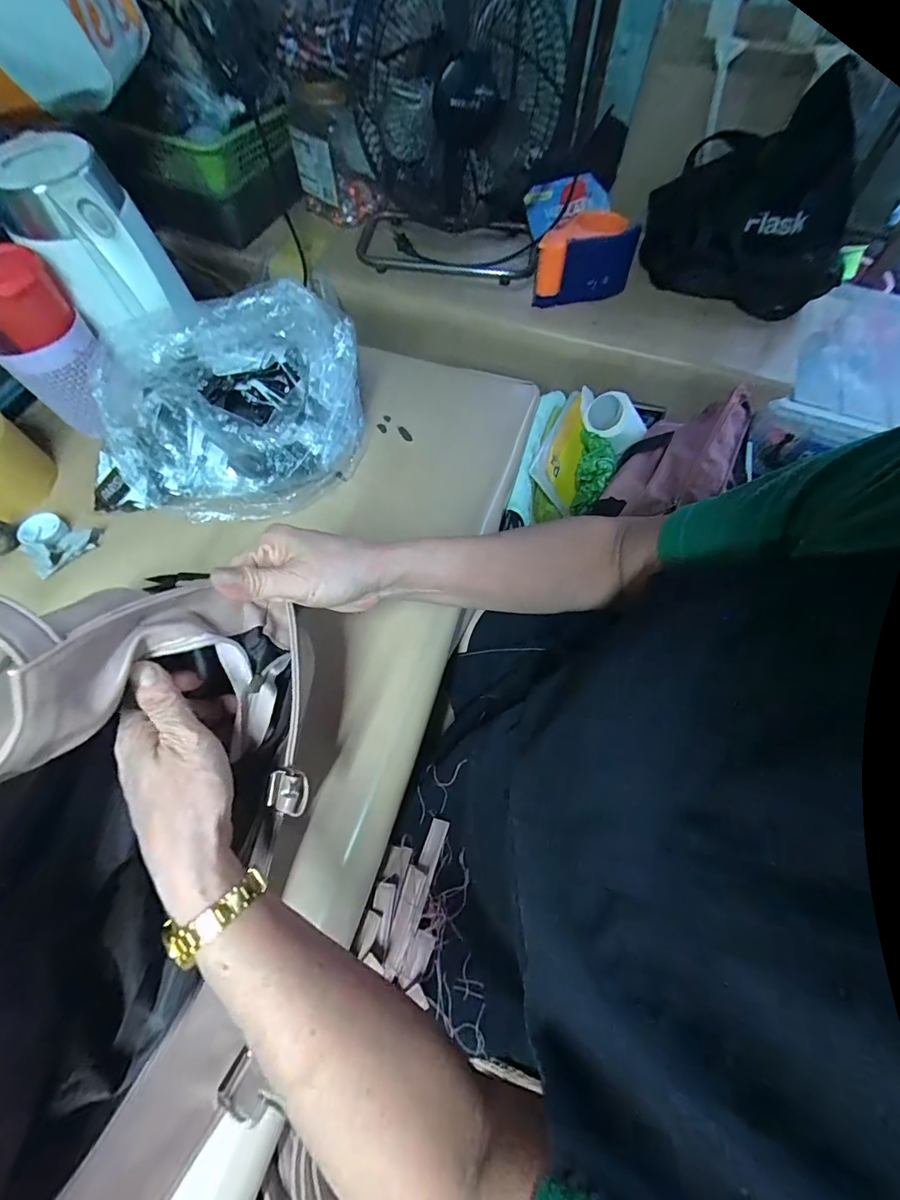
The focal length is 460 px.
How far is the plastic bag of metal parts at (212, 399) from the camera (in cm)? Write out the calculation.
Opposite edges: (93, 396), (361, 396)
Real size ~ 28.5 cm
Apparent size = 361 - 93 = 268 px
Depth = focal length * real size / apparent size = 460 * 28.5 / 268 = 48.9 cm
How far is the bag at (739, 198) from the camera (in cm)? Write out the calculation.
Opposite edges: (847, 57), (656, 288)
Real size ~ 41.4 cm
Apparent size = sqrt((847 - 656)**2 + (288 - 57)**2) = 300 px
Depth = focal length * real size / apparent size = 460 * 41.4 / 300 = 63.5 cm
